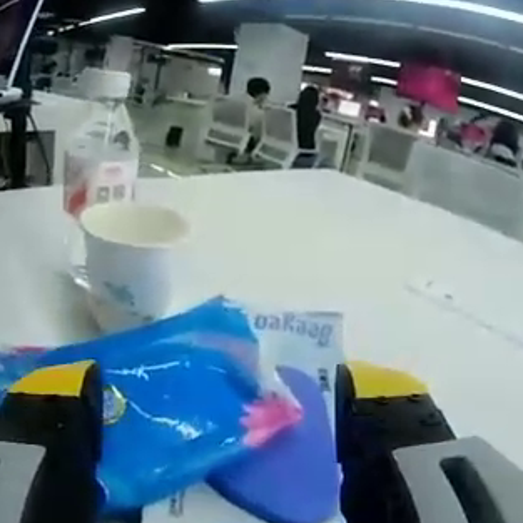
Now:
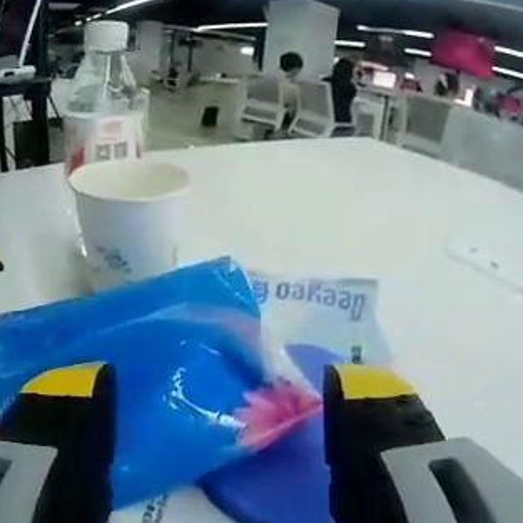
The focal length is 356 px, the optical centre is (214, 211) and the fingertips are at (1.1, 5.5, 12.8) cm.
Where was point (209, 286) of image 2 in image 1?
[216, 321]
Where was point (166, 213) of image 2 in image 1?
[168, 256]
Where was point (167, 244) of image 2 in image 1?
[167, 283]
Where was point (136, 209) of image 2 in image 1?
[143, 253]
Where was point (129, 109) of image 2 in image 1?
[125, 154]
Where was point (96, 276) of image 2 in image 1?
[99, 307]
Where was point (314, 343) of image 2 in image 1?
[293, 365]
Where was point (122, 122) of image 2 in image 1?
[121, 167]
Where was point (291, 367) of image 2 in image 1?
[281, 384]
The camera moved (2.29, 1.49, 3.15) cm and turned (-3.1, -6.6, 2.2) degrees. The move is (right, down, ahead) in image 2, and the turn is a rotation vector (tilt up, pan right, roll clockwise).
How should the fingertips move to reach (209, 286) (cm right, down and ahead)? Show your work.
Same point in image 1: (216, 321)
Lens distortion: small
Without the rotation = (216, 321) rotated by (3.1, 6.6, -2.2) degrees = (261, 300)
Shift in x = 261 - 209 = 52 px
Pixels from centre = 261 - 214 = 47 px
Depth = (focal length * move right - pixels from centre * move ahead) / shift = (356 * 2.29 - 47 * 3.15) / 52 = (815.24 - 148.05) / 52 = 667.19 / 52 = 12.8 cm
Right of the camera = (x - centre x) * depth / focal length = (209 - 214) * 12.8 / 356 = -0.2 cm
Down from the camera = (y - centre y) * depth / focal length = (286 - 211) * 12.8 / 356 = 2.7 cm
Offset = (right, down, depth) - fingertips = (-0.2, 2.7, 12.8) - (1.1, 5.5, 12.8) = (-1.3, -2.8, 0.0) cm
Is that point where the fingertips would close? no
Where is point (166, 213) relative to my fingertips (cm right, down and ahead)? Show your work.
Same point in image 1: (168, 256)
Lens distortion: small
Without the rotation = (168, 256) rotated by (3.1, 6.6, -2.2) degrees = (211, 237)
Shift in x = 211 - 166 = 45 px
Pixels from centre = 211 - 214 = -3 px
Depth = (focal length * move right - pixels from centre * move ahead) / shift = (356 * 2.29 - (-3) * 3.15) / 45 = (815.24 - (-9.45)) / 45 = 824.69 / 45 = 18.3 cm
Right of the camera = (x - centre x) * depth / focal length = (166 - 214) * 18.3 / 356 = -2.5 cm
Down from the camera = (y - centre y) * depth / focal length = (213 - 211) * 18.3 / 356 = 0.1 cm
Offset = (right, down, depth) - fingertips = (-2.5, 0.1, 18.3) - (1.1, 5.5, 12.8) = (-3.6, -5.4, 5.5) cm
Is that point where the fingertips would close? no
